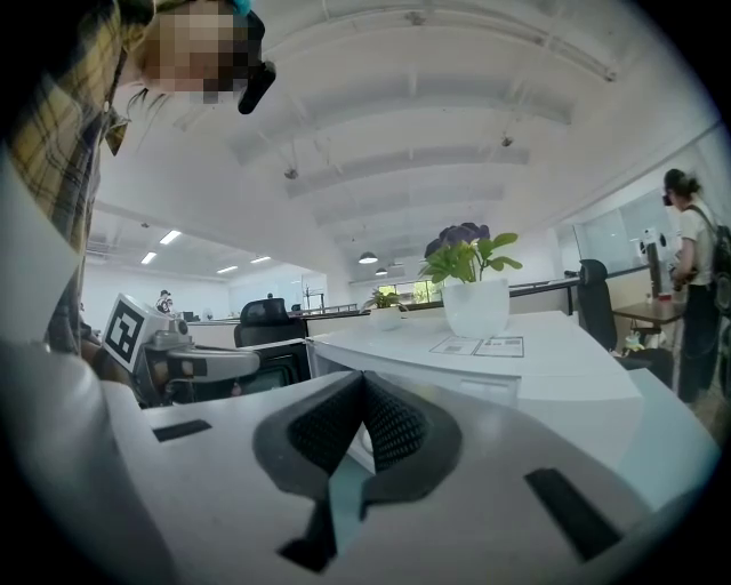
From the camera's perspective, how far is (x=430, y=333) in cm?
25.6

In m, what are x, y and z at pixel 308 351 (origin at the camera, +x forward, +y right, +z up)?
(0.324, -0.114, -0.126)

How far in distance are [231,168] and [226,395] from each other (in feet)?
10.560

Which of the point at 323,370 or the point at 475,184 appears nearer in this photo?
the point at 323,370

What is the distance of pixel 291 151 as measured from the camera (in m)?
2.158

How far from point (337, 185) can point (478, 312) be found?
395.9 cm

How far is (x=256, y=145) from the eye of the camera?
1.835 m

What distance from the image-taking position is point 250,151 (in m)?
1.898

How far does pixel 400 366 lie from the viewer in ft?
0.556

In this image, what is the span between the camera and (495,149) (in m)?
2.242

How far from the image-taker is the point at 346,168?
2.968 metres

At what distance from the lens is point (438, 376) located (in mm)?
138

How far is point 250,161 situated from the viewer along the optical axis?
2092 mm

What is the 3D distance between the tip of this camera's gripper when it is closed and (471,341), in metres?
0.148

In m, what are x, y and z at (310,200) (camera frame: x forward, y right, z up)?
(3.689, -1.317, 2.078)

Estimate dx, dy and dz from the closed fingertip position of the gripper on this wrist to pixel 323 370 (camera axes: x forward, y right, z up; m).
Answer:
(0.222, -0.080, -0.115)

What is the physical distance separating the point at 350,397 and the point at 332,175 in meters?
3.774

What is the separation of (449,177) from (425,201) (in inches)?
35.48

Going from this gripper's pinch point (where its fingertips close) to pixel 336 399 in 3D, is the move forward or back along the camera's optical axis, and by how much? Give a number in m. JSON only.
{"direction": "back", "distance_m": 0.026}

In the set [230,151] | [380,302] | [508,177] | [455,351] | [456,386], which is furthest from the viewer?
[508,177]

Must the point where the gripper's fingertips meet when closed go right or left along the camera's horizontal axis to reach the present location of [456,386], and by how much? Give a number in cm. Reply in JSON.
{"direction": "right", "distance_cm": 8.4}

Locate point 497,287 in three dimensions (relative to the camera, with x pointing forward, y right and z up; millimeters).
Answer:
(166, 147, 2)

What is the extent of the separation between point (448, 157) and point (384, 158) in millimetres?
1248

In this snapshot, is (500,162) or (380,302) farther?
(500,162)

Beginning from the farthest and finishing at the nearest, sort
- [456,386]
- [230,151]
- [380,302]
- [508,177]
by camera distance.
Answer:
1. [508,177]
2. [230,151]
3. [380,302]
4. [456,386]

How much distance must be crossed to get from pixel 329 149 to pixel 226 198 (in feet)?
6.024
